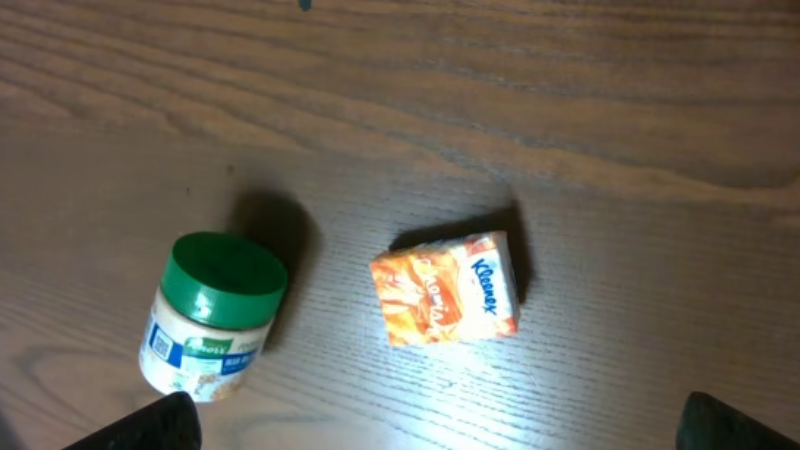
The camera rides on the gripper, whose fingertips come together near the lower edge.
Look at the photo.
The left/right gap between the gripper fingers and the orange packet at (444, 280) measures 0.6 centimetres to the right.
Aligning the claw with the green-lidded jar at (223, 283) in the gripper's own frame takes 11.4 centimetres to the left and 4.6 centimetres down.
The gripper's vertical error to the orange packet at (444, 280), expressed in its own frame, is 3.9 centimetres down.
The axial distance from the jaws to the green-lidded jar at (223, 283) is 15.6 centimetres.
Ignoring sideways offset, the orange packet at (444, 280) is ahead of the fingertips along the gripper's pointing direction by 14.7 centimetres.
